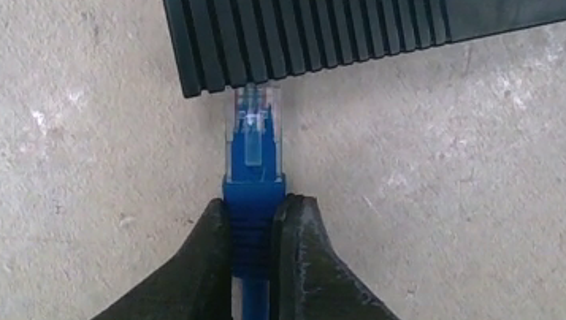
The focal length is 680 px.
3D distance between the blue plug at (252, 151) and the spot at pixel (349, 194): 2.9 centimetres
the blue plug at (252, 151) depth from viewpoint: 14.0 centimetres
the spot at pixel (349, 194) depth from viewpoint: 15.7 centimetres
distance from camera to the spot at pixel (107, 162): 14.9 centimetres
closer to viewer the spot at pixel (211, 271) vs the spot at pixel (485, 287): The spot at pixel (211, 271)
